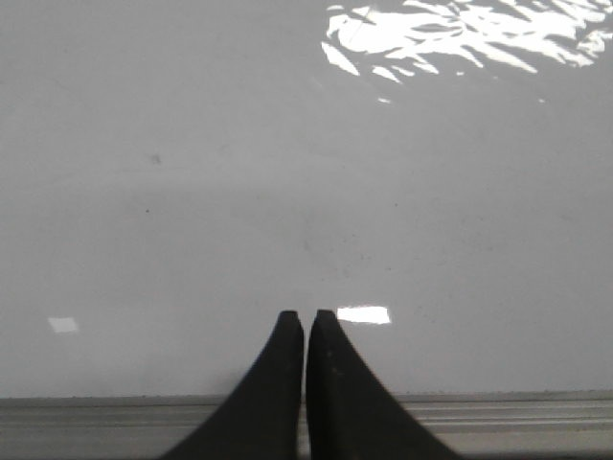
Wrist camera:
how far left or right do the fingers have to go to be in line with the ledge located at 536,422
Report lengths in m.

right by 0.072 meters

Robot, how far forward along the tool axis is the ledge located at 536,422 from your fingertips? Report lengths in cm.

1.7 centimeters

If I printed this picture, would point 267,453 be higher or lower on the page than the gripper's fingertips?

lower

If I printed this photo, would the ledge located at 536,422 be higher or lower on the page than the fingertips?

lower

